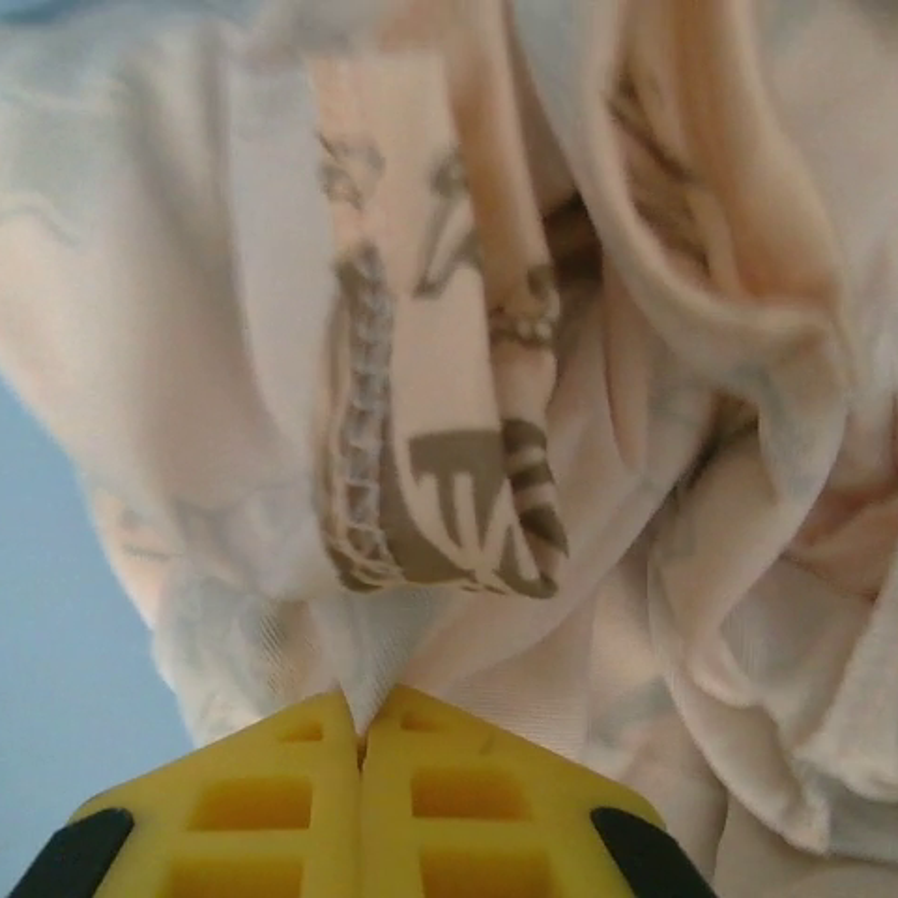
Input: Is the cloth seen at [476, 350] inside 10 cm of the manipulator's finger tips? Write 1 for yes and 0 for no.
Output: 1
